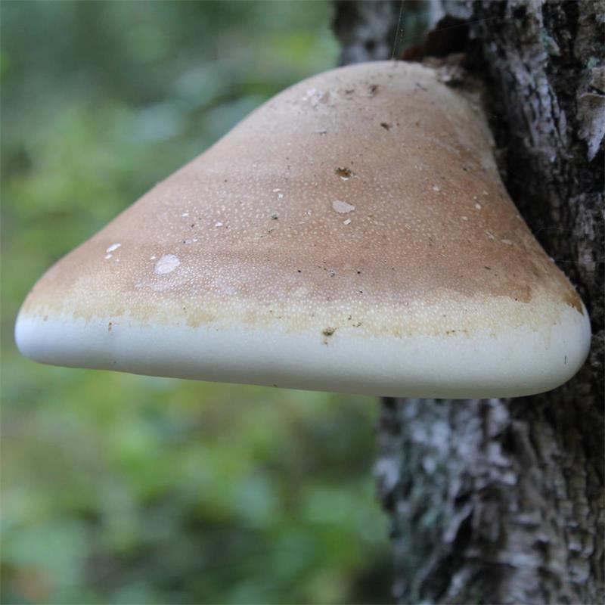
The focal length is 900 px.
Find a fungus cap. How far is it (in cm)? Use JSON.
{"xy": [324, 257], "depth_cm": 20.9}
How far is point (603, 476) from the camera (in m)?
0.280
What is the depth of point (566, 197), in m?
0.265
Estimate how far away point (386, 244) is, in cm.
21.3
